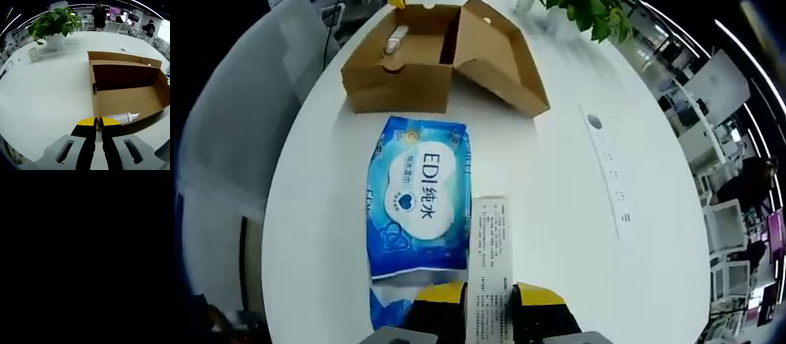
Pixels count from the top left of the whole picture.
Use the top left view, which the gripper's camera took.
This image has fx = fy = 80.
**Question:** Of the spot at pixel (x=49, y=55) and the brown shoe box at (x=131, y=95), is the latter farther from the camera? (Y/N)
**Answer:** N.

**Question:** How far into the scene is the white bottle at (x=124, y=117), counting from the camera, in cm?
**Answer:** Roughly 15.6 centimeters.

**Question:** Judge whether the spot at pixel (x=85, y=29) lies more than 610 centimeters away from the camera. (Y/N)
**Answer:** N.

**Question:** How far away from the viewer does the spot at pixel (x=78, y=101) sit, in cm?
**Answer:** Roughly 22.7 centimeters.

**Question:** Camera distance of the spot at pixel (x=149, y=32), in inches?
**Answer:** Roughly 65.4 inches.

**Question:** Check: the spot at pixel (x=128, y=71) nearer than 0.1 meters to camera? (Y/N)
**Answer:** N.

